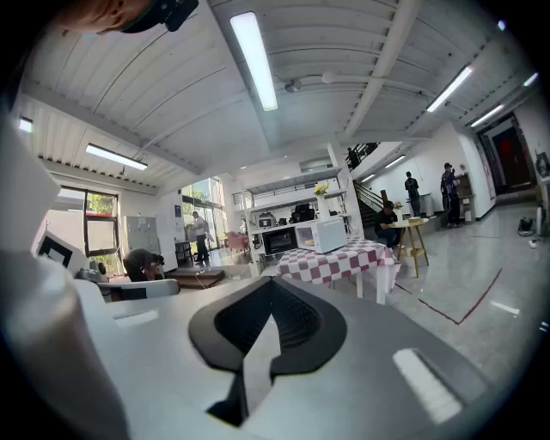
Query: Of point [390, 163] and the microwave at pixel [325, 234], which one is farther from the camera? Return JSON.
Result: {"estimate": "point [390, 163]"}
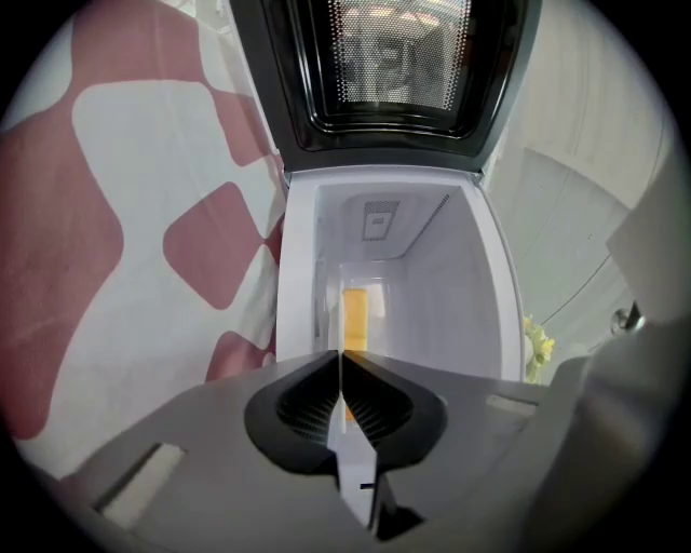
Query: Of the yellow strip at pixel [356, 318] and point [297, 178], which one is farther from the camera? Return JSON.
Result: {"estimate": "point [297, 178]"}
